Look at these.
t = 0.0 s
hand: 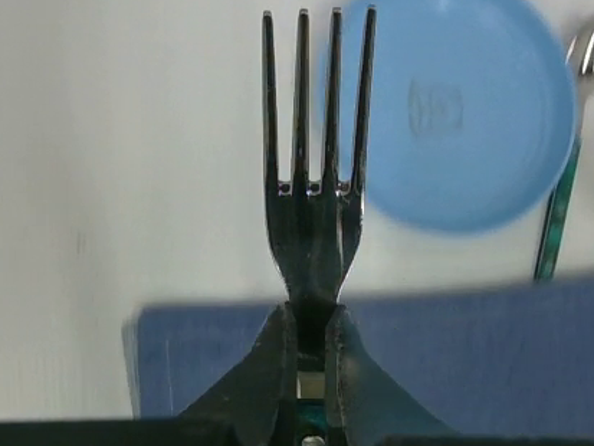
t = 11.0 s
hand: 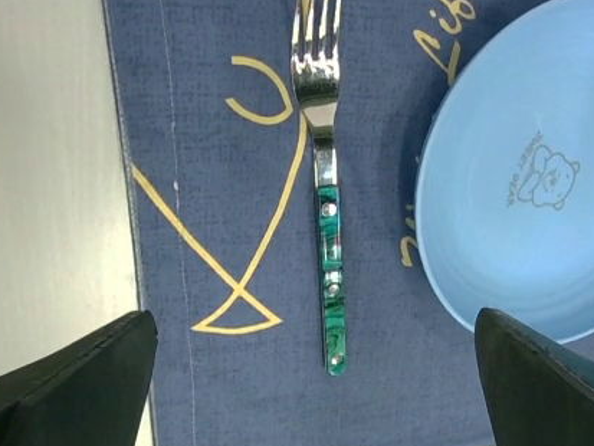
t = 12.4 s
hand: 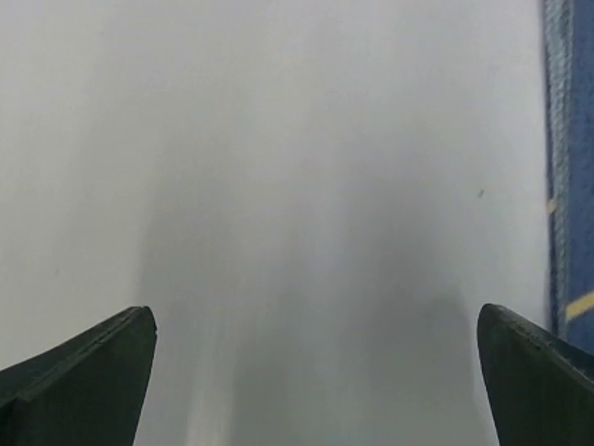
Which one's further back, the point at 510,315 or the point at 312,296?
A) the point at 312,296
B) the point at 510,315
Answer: A
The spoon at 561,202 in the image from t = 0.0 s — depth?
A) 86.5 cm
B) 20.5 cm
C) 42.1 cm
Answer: C
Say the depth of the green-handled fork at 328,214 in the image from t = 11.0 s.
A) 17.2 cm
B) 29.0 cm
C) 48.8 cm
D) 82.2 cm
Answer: B
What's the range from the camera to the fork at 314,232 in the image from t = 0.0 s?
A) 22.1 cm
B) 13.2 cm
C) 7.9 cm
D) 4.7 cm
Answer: B
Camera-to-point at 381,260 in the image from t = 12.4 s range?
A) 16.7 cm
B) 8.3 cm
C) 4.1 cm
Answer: A
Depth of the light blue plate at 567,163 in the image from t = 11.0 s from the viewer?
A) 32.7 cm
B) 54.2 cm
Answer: A
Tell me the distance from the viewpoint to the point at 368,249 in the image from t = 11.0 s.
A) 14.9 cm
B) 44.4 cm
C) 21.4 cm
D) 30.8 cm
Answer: D
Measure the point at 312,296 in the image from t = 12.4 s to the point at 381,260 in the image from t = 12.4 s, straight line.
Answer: 2.3 cm.
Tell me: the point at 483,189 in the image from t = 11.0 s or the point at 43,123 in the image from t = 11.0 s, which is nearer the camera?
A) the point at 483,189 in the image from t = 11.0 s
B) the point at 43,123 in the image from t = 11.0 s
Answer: B
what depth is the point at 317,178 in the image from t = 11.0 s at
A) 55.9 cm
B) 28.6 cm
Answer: B
